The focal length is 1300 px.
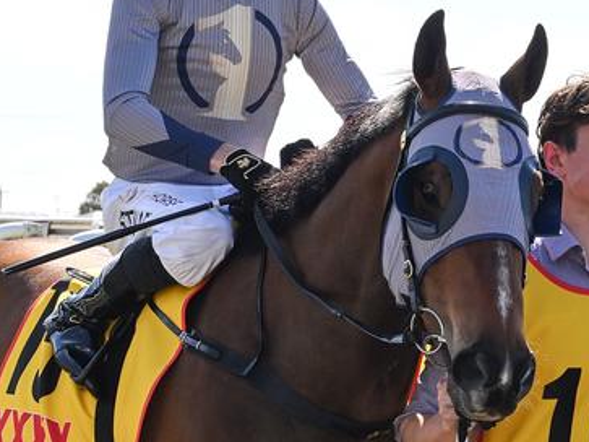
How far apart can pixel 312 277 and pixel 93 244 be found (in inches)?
36.5

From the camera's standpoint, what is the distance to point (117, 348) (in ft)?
11.2

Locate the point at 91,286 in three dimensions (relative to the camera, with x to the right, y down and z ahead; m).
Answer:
(-0.54, 0.17, 3.46)

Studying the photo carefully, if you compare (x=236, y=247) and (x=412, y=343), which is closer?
(x=412, y=343)

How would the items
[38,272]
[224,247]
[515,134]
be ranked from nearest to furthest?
[515,134]
[224,247]
[38,272]

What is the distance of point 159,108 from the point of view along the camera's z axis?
359 centimetres

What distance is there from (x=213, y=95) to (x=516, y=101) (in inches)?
43.3

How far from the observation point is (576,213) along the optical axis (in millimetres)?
2796

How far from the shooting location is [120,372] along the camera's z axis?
3.38 meters

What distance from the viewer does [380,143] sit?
2.87 m

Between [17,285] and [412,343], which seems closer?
[412,343]

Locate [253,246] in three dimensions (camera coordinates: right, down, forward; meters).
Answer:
(-0.10, 0.06, 3.24)

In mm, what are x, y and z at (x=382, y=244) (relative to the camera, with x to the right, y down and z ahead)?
(188, 50, 2789)

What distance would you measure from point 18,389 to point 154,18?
1158mm

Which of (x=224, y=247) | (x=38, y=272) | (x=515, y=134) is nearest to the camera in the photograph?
(x=515, y=134)

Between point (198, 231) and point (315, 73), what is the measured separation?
0.88 metres

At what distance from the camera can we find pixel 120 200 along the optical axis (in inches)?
145

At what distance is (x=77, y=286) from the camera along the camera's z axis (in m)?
3.91

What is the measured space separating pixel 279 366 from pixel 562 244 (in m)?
0.72

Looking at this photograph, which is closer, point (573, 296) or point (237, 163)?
point (573, 296)

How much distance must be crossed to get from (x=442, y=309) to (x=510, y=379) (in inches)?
8.6

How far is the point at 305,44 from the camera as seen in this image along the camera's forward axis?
3838 mm

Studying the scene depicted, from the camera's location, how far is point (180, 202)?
11.5 ft
